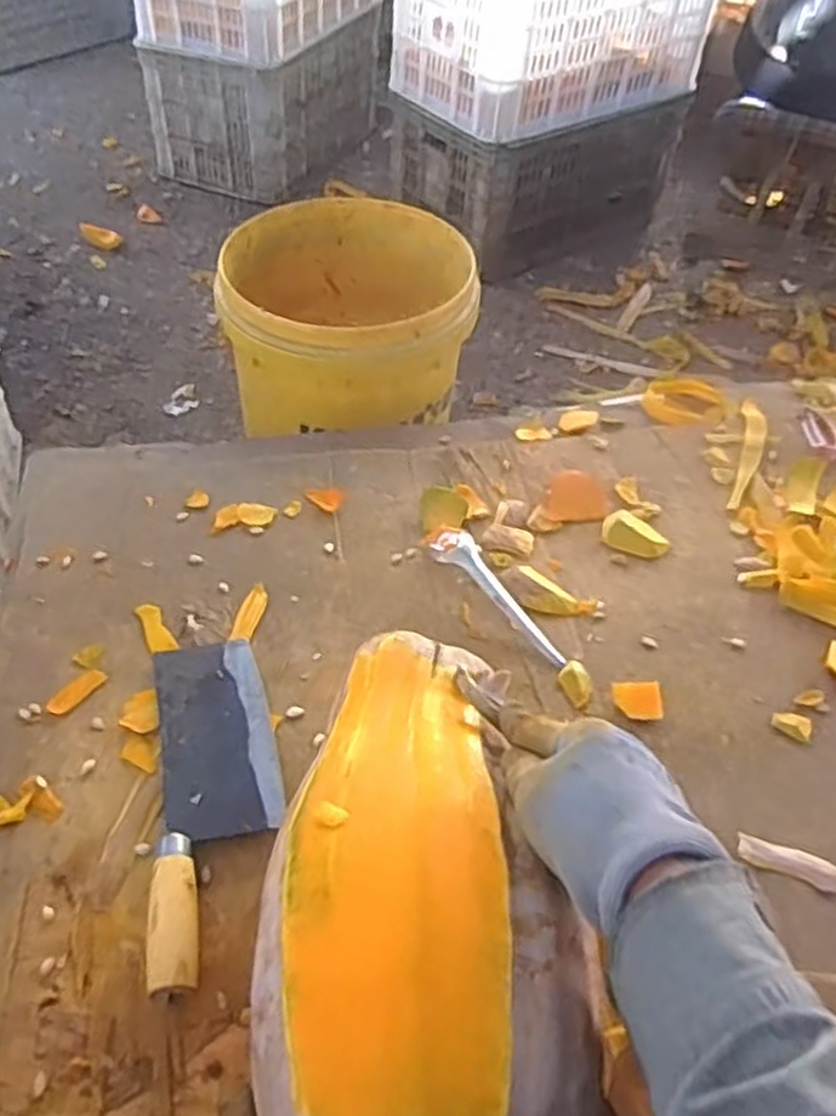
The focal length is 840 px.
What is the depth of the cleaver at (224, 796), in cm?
59.9
